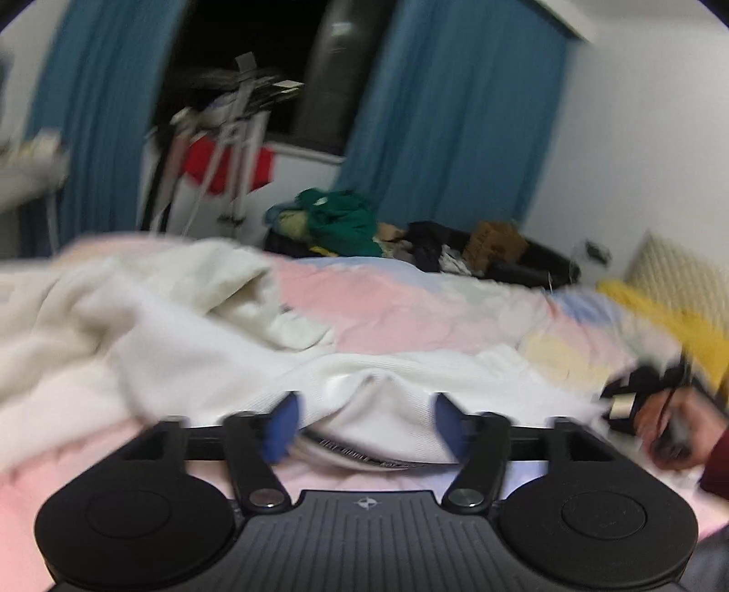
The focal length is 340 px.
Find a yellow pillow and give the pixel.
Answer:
(675,328)

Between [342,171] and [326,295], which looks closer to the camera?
[326,295]

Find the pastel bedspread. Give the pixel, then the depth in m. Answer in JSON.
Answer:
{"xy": [410, 301], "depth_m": 0.671}

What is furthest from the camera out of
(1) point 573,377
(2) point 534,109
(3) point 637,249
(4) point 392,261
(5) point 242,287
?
(2) point 534,109

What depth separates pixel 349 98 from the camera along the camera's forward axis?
167.0 centimetres

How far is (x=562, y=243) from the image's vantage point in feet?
5.91

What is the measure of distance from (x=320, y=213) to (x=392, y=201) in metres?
0.57

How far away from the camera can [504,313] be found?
77.9 centimetres

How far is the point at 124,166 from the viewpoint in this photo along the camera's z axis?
50.17 inches

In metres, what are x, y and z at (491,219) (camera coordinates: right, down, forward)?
(0.808, -0.650, 2.081)

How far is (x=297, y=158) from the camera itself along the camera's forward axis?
5.372 ft

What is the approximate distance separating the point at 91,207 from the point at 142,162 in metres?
0.37

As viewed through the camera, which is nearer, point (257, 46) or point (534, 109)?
point (257, 46)

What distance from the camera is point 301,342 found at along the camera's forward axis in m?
0.40

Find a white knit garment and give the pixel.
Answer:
[192, 337]

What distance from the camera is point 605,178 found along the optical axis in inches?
57.84

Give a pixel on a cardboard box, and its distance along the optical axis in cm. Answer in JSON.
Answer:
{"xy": [497, 237], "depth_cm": 184.8}

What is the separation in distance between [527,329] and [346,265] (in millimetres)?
446

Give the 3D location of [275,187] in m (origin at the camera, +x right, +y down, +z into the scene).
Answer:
(-0.494, -0.683, 1.652)

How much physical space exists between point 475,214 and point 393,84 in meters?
0.97

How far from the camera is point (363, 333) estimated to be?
1.762 feet
